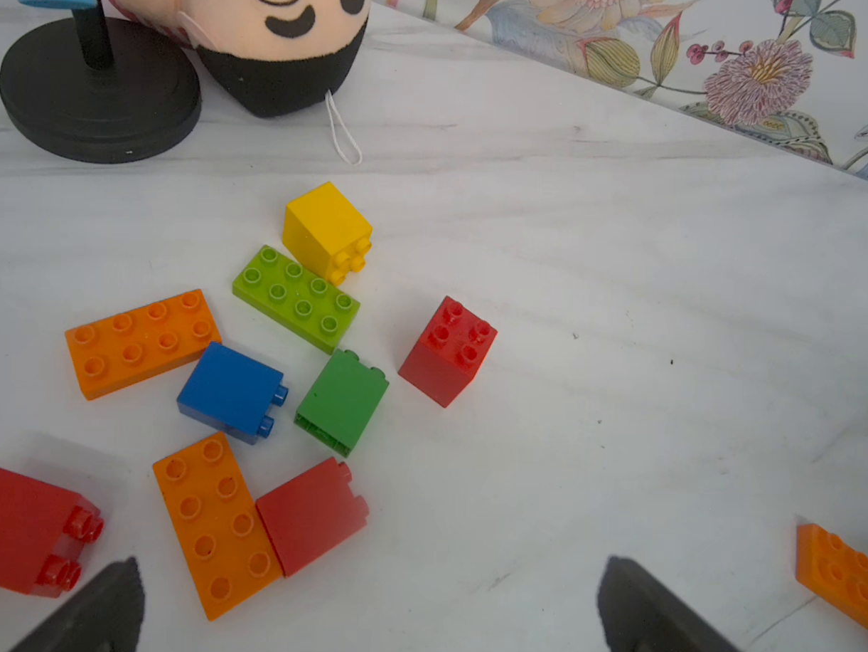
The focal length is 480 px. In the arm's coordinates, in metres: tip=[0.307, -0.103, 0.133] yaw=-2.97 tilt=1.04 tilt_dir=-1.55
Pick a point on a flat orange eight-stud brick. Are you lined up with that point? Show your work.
Flat orange eight-stud brick: pixel (212, 522)
Going straight down, the gripper lands at: (301, 612)
Offset right in the picture ≈ -0.040 m
Offset up in the picture ≈ 0.029 m
Picture right, in the arm's axes = (cos(yaw), sin(yaw)) = (cos(-2.97), sin(-2.97)) = (-0.985, -0.171)
Picture up, in the arm's axes = (-sin(yaw), cos(yaw)) = (0.171, -0.985)
Move = offset right · picture right + offset up · picture up = -0.040 · (-0.985, -0.171) + 0.029 · (0.171, -0.985) = (0.044, -0.022) m
Goal = tip + move = (0.307, -0.103) + (0.044, -0.022) = (0.351, -0.125) m
Length of the move = √(0.044² + (-0.022)²) = 0.049 m
Lined up (within 0.02 m)? 0.049 ≥ 0.02, so no
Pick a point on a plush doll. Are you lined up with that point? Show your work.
Plush doll: pixel (274, 4)
Going straight down, the gripper lands at: (301, 612)
Offset right in the picture ≈ -0.044 m
Offset up in the picture ≈ 0.260 m
Picture right, in the arm's axes = (cos(yaw), sin(yaw)) = (cos(-2.97), sin(-2.97)) = (-0.985, -0.171)
Picture up, in the arm's axes = (-sin(yaw), cos(yaw)) = (0.171, -0.985)
Move = offset right · picture right + offset up · picture up = -0.044 · (-0.985, -0.171) + 0.260 · (0.171, -0.985) = (0.088, -0.249) m
Goal = tip + move = (0.307, -0.103) + (0.088, -0.249) = (0.395, -0.352) m
Length of the move = √(0.088² + (-0.249)²) = 0.264 m
Lined up (within 0.02 m)? 0.264 ≥ 0.02, so no
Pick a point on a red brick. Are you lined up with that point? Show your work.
Red brick: pixel (313, 525)
Going straight down, the gripper lands at: (301, 612)
Offset right in the picture ≈ 0.001 m
Offset up in the picture ≈ 0.029 m
Picture right, in the arm's axes = (cos(yaw), sin(yaw)) = (cos(-2.97), sin(-2.97)) = (-0.985, -0.171)
Picture up, in the arm's axes = (-sin(yaw), cos(yaw)) = (0.171, -0.985)
Move = offset right · picture right + offset up · picture up = 0.001 · (-0.985, -0.171) + 0.029 · (0.171, -0.985) = (0.004, -0.029) m
Goal = tip + move = (0.307, -0.103) + (0.004, -0.029) = (0.311, -0.132) m
Length of the move = √(0.004² + (-0.029)²) = 0.029 m
Lined up (within 0.02 m)? 0.029 ≥ 0.02, so no
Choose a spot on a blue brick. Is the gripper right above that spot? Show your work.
Blue brick: pixel (233, 391)
Going straight down, the gripper lands at: (301, 612)
Offset right in the picture ≈ -0.039 m
Offset up in the picture ≈ 0.081 m
Picture right, in the arm's axes = (cos(yaw), sin(yaw)) = (cos(-2.97), sin(-2.97)) = (-0.985, -0.171)
Picture up, in the arm's axes = (-sin(yaw), cos(yaw)) = (0.171, -0.985)
Move = offset right · picture right + offset up · picture up = -0.039 · (-0.985, -0.171) + 0.081 · (0.171, -0.985) = (0.052, -0.073) m
Goal = tip + move = (0.307, -0.103) + (0.052, -0.073) = (0.359, -0.176) m
Length of the move = √(0.052² + (-0.073)²) = 0.090 m
Lined up (within 0.02 m)? 0.090 ≥ 0.02, so no
